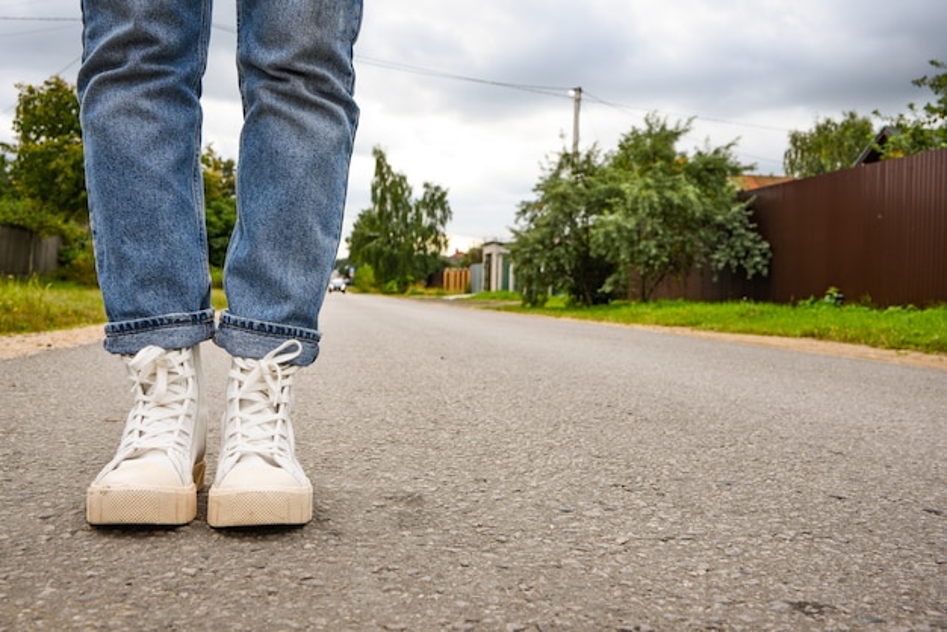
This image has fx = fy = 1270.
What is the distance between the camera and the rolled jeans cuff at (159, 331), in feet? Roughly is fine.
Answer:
Close to 4 ft.
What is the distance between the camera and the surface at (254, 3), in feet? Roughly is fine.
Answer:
Close to 4 ft.
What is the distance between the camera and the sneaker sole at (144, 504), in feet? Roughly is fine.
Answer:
Close to 4 ft.
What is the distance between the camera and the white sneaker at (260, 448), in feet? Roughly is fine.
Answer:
Close to 4 ft.
